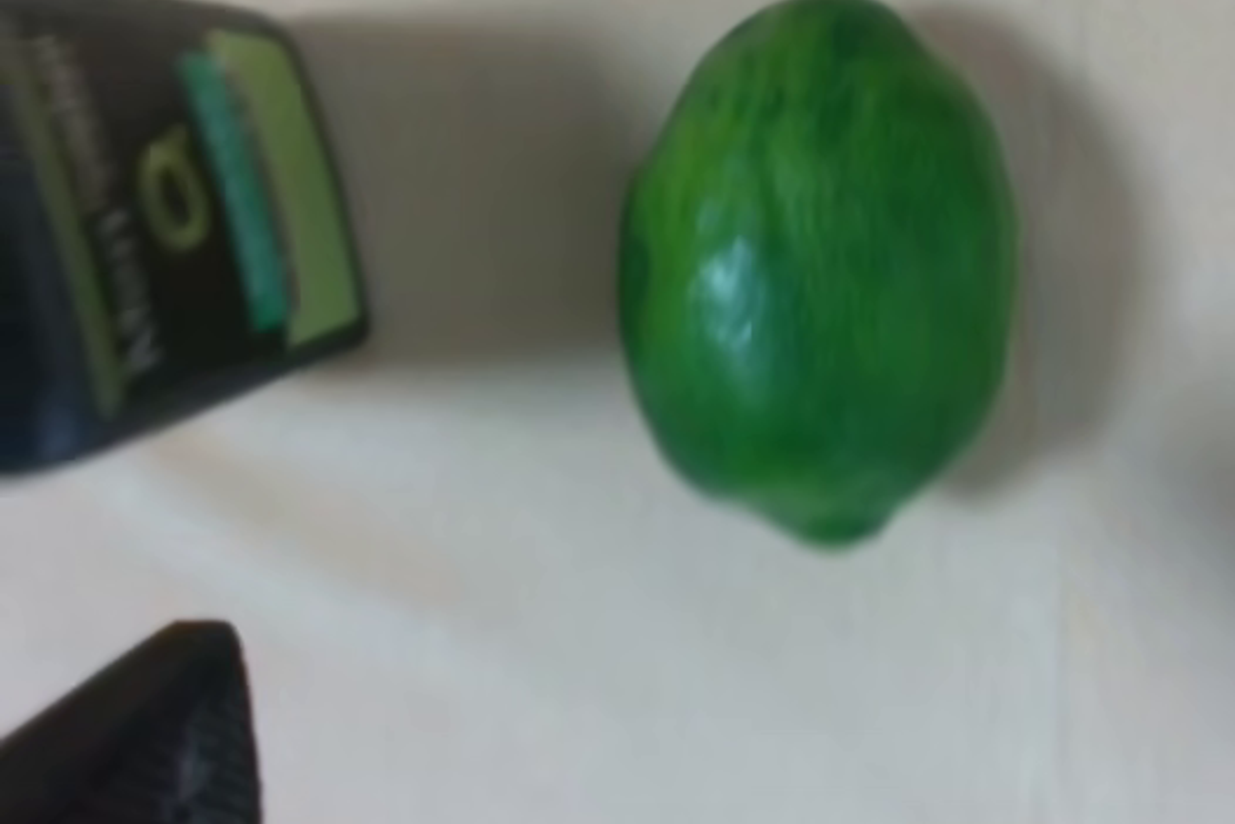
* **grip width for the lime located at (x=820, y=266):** 6.3 centimetres
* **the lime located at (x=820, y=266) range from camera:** 19.6 centimetres
